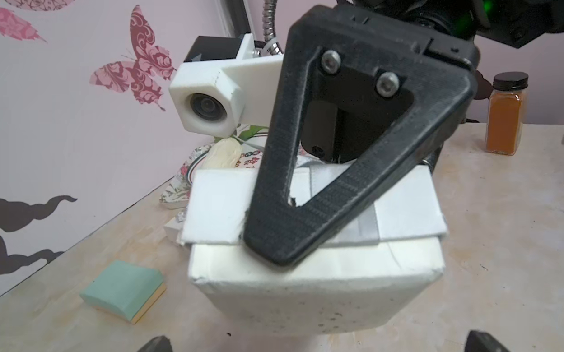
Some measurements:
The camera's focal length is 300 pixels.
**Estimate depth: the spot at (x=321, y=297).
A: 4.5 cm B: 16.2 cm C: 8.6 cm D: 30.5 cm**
C

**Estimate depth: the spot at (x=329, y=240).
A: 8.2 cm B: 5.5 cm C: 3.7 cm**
A

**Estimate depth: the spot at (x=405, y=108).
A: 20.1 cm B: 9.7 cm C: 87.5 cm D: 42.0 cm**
B

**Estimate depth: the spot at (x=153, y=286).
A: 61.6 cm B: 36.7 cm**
B

